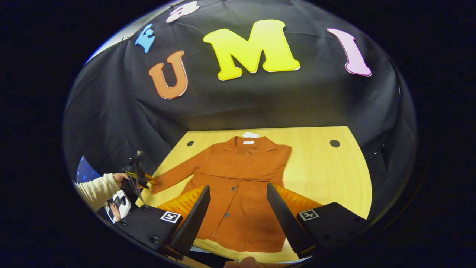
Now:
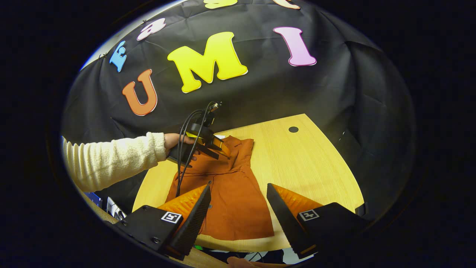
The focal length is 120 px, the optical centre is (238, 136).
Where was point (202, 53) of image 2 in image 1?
[246, 39]
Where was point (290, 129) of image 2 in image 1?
[331, 142]
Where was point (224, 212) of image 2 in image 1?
[240, 224]
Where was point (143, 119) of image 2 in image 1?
[170, 103]
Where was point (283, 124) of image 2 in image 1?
[325, 135]
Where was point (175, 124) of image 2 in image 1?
[205, 113]
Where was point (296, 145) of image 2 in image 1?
[334, 162]
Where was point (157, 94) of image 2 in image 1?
[188, 78]
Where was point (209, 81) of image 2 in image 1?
[253, 71]
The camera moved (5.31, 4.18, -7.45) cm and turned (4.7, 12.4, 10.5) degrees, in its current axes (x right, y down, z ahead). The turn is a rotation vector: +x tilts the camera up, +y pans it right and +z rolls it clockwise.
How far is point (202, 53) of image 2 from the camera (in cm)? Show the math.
In image 1: (246, 39)
Lens distortion: too large to triangulate
Depth by eye ≈ 40.4 cm
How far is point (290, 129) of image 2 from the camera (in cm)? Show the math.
In image 1: (331, 142)
Lens distortion: too large to triangulate
Depth by eye ≈ 60.0 cm
